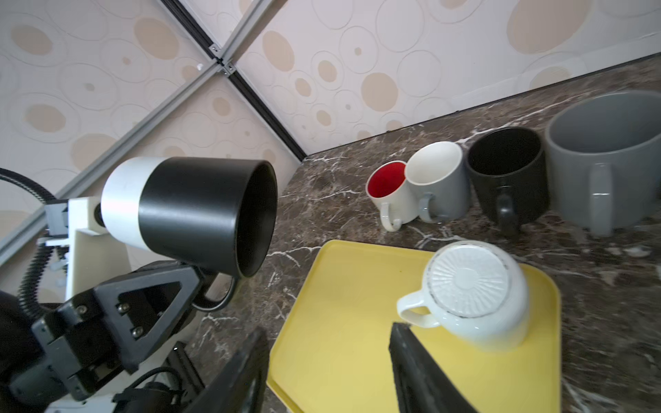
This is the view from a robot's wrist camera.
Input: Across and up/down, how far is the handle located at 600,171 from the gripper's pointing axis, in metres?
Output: The alignment correction needed for the handle located at 600,171 in the gripper frame is 0.241 m to the right and 0.020 m up.
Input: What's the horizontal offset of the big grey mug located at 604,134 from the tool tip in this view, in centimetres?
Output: Roughly 29.4 cm to the right for the big grey mug located at 604,134.
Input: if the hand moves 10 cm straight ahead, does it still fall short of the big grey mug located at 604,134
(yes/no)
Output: Yes.
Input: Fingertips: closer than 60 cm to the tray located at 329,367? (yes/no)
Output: Yes.
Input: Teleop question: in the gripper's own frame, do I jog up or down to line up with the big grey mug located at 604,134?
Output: In the tool frame, the vertical direction toward the big grey mug located at 604,134 is up.
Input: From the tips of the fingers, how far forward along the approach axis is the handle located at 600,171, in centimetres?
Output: That'd be 13.0 cm.
